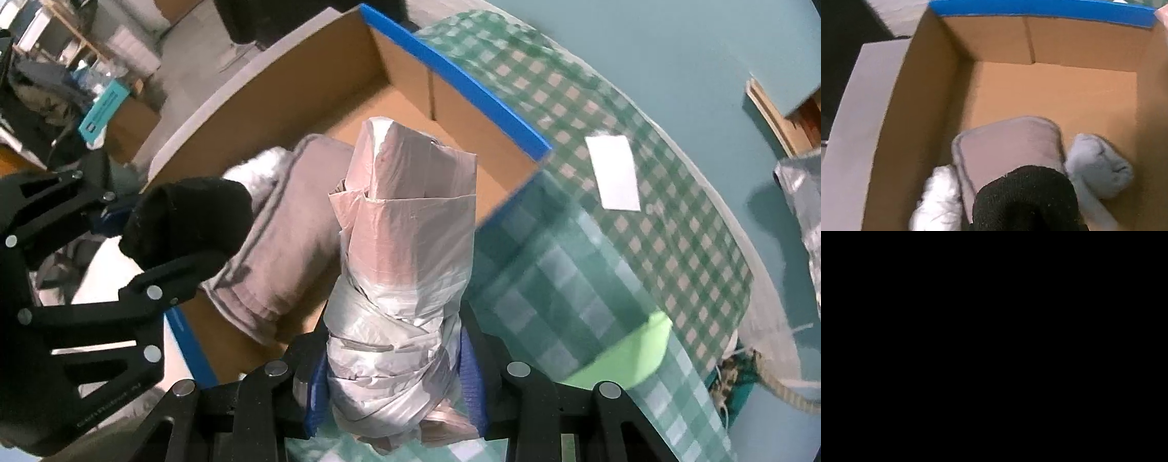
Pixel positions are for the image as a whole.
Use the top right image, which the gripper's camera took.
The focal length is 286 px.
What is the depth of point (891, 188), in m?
0.22
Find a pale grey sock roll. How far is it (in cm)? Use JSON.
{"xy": [1100, 165], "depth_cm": 24.1}
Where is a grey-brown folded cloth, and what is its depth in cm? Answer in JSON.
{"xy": [1010, 142], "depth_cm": 27.3}
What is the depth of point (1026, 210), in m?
0.09
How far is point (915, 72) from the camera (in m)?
0.24
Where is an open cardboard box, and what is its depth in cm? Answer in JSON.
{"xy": [916, 105], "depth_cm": 25.1}
